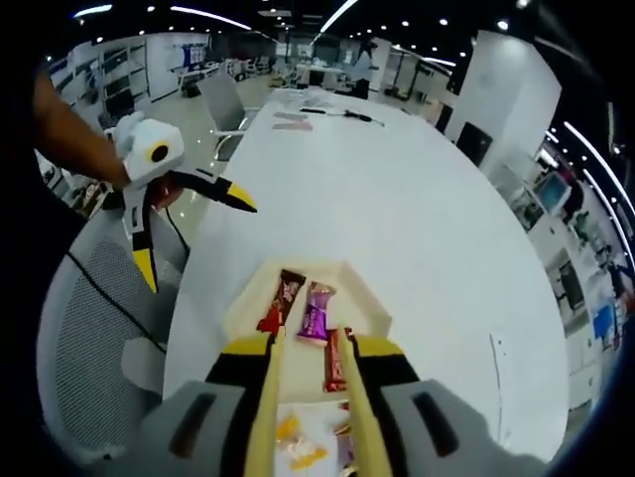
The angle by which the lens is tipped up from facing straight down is 40 degrees.
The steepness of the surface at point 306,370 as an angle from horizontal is 1 degree.
